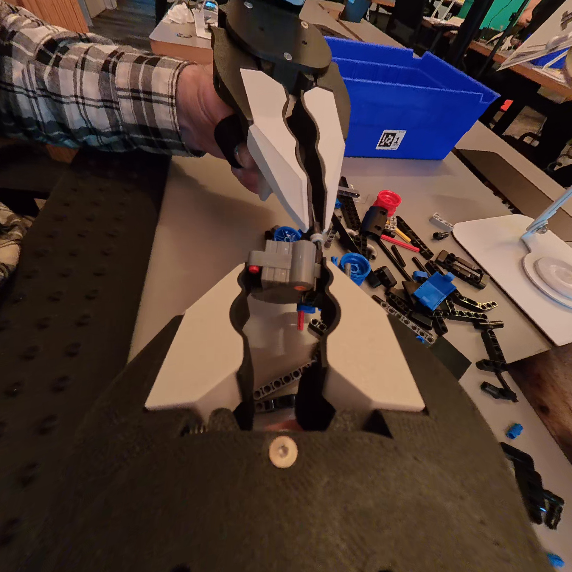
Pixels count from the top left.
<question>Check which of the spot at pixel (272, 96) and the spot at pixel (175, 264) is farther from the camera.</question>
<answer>The spot at pixel (175, 264).</answer>
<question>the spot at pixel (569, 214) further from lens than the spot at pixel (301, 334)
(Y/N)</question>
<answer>Y</answer>
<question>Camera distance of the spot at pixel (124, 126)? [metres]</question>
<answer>The depth is 0.235 metres.</answer>
